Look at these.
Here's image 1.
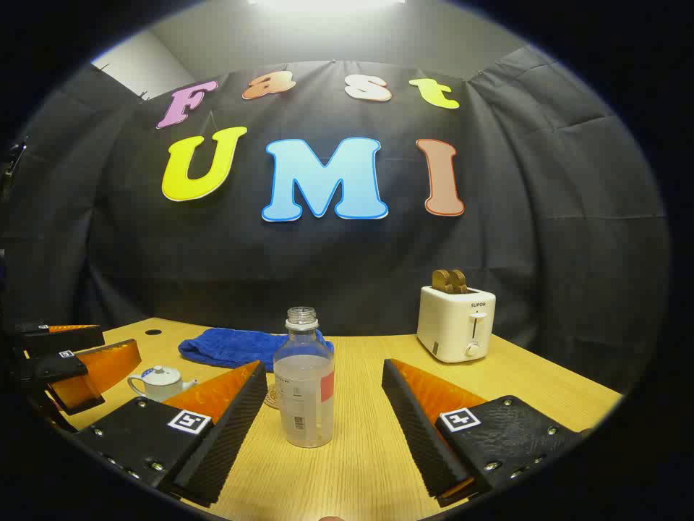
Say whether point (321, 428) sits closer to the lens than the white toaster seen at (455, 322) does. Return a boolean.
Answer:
true
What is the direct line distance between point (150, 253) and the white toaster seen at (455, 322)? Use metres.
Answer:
0.977
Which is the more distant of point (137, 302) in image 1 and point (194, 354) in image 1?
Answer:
point (137, 302) in image 1
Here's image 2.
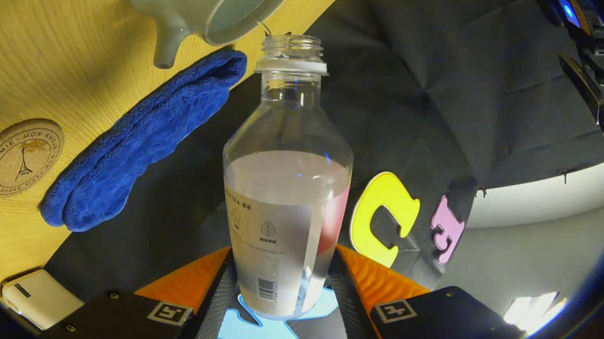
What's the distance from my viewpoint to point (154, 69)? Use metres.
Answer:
0.191
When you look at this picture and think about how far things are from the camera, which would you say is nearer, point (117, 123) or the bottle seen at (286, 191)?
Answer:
bottle seen at (286, 191)
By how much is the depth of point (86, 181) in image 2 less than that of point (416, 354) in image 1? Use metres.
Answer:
0.282
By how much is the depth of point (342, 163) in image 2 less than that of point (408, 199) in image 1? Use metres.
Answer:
0.571
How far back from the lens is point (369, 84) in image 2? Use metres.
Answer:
0.592
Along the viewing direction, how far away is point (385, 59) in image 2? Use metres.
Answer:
0.567
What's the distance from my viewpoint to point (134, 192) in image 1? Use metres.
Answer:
0.638
